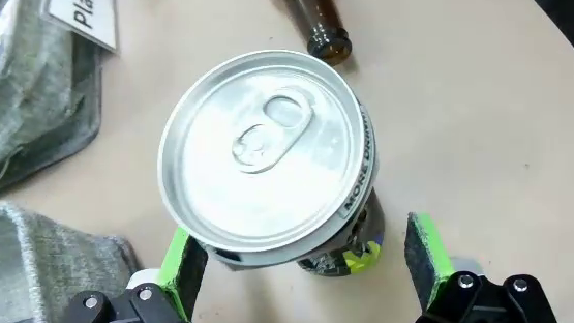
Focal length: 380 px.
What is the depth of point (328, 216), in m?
0.08
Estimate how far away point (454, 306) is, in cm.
8.4
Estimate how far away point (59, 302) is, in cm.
13.4
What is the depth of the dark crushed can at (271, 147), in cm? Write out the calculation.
Actual size: about 5.6 cm
Endpoints: (271, 51), (271, 264)
Size in the image = 264 - 51 = 213 px
Depth = focal length * actual size / size in the image = 380 * 5.6 / 213 = 10.0 cm
